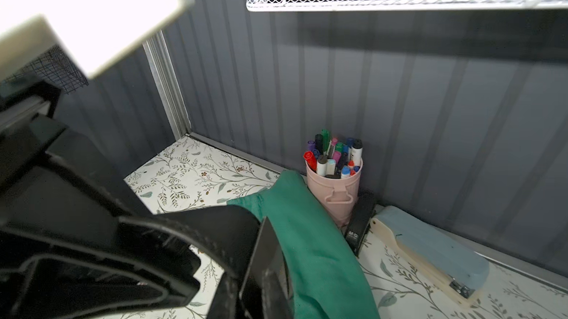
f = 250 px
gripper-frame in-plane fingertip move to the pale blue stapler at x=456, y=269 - Right: 26.5 cm and down: 19.1 cm
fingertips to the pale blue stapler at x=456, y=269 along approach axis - 15.8 cm
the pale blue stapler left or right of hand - Right
